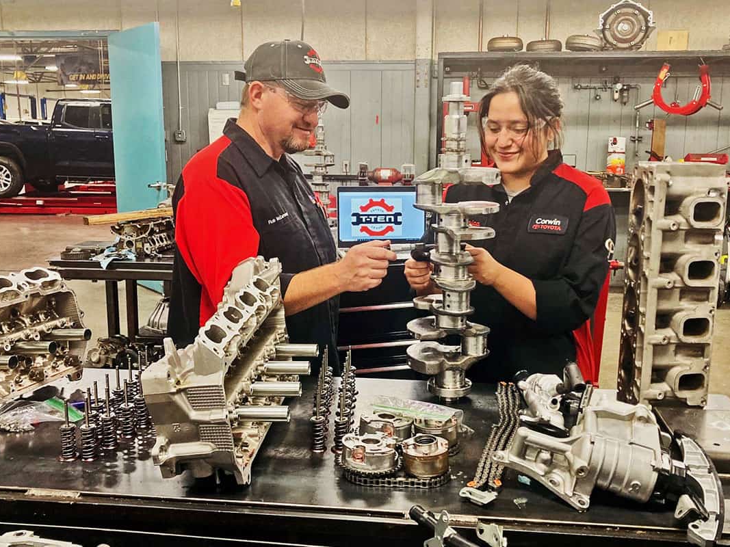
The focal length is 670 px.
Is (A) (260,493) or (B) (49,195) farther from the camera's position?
(B) (49,195)

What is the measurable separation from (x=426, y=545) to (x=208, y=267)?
932mm

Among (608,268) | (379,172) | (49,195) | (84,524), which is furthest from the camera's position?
(49,195)

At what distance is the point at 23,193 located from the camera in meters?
12.4

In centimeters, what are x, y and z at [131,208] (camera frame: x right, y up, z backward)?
(-216, 60, -622)

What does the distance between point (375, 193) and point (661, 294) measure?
2.48 m

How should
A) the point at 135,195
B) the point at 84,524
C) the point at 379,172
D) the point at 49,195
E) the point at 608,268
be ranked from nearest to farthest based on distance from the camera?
the point at 84,524
the point at 608,268
the point at 379,172
the point at 135,195
the point at 49,195

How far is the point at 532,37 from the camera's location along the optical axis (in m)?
6.51

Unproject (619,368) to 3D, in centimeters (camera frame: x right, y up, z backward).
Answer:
(68, -25, -179)

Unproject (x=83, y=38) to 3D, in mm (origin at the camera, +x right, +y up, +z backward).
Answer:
(-2835, 2364, -6787)

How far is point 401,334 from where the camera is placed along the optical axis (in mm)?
3410

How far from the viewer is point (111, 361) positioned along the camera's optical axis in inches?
154

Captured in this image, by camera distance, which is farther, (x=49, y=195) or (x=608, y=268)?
(x=49, y=195)

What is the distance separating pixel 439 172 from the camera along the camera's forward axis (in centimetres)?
156

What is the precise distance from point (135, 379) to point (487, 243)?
1.03m

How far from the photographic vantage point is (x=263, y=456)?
4.39ft

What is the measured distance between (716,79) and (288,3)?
4.15 metres

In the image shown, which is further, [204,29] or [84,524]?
[204,29]

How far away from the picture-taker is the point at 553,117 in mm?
1894

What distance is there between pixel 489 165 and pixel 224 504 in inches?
56.5

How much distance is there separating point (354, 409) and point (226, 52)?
604 centimetres

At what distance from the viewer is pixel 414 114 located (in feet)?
21.2

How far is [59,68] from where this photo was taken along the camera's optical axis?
12567 millimetres
